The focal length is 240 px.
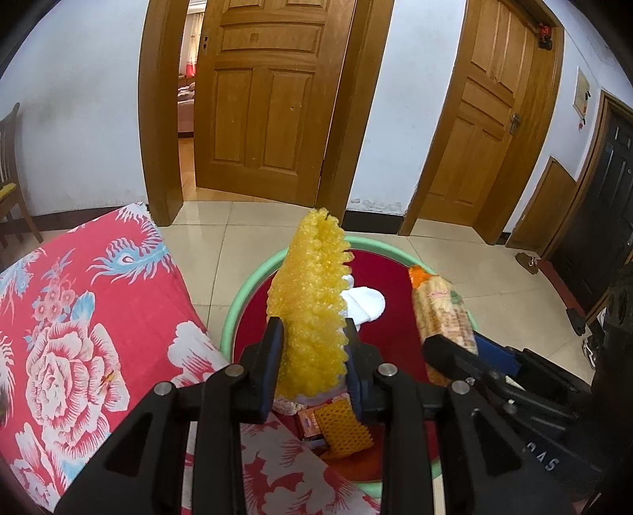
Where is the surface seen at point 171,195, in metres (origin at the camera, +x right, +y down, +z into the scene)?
(-0.729, -0.343, 1.061)

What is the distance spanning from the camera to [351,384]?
8.0cm

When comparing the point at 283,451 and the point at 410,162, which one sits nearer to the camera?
the point at 283,451

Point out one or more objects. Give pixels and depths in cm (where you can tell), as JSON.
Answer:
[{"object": "white sock", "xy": [364, 305], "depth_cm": 14.2}, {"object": "yellow foam net sleeve", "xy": [313, 293]}, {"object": "red floral cloth", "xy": [87, 341]}, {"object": "green-rimmed basin", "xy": [253, 277], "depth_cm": 21.7}, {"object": "orange foam net", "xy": [344, 428]}]

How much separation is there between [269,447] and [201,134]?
1498 millimetres

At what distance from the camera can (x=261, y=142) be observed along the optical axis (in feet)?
3.875

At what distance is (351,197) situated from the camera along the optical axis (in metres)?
1.154

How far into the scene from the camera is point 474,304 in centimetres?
101.5

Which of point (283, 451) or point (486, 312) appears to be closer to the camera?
point (283, 451)

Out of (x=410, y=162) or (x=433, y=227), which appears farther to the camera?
(x=433, y=227)

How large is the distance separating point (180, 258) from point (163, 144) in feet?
1.767

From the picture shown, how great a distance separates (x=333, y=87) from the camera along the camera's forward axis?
36.84 inches

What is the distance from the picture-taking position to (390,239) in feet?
4.224

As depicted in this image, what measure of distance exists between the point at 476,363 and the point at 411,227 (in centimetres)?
134.1

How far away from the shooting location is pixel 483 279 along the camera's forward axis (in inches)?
46.63

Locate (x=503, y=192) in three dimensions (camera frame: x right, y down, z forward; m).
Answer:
(1.387, -0.509, 1.324)

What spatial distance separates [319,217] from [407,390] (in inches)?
3.18

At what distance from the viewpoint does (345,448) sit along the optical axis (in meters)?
0.266
